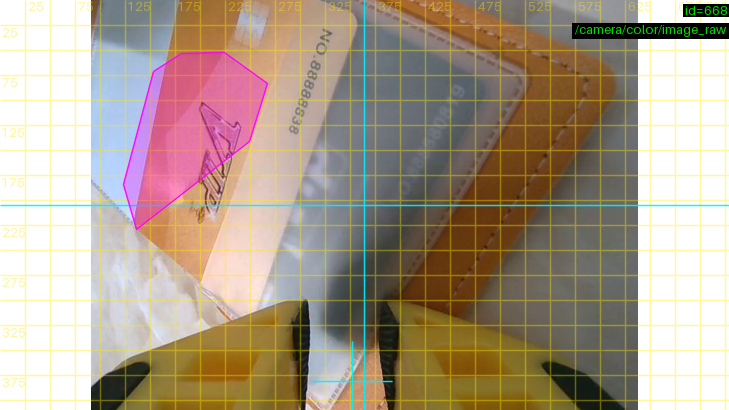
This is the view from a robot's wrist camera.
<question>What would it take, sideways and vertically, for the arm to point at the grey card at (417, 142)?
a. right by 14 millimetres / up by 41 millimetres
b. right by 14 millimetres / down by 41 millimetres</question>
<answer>a.</answer>
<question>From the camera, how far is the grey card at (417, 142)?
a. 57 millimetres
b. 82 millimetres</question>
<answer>b.</answer>
